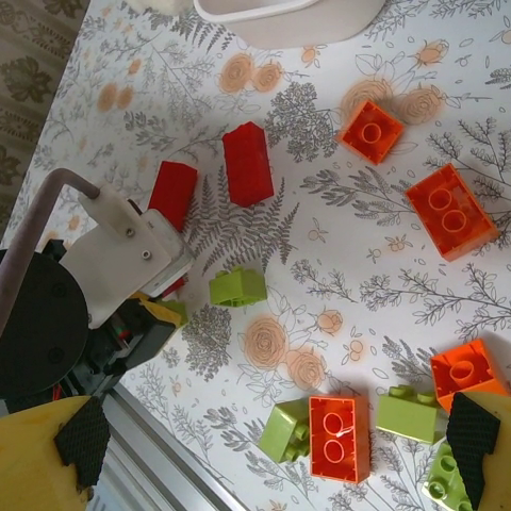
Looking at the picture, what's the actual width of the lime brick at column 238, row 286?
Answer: 0.042 metres
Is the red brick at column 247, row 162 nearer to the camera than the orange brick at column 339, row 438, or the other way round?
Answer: the orange brick
